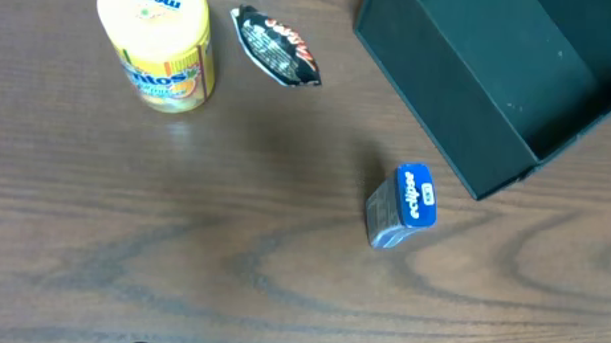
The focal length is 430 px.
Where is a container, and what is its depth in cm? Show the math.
Location: (154, 8)
Endpoints: (115, 46), (210, 39)
Size in pixels = √((210 - 115)² + (46 - 39)²) = 95 px
True size ≈ 5.1 cm
Distance from the camera = focal length × true size / size in pixels = 430 × 5.1 / 95 = 23.1 cm
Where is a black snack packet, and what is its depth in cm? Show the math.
Location: (271, 41)
Endpoints: (232, 10), (318, 84)
Size in pixels = √((318 - 232)² + (84 - 10)²) = 113 px
True size ≈ 8.4 cm
Distance from the camera = focal length × true size / size in pixels = 430 × 8.4 / 113 = 32.0 cm
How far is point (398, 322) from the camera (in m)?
0.314
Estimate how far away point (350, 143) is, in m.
0.338
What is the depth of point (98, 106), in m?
0.297
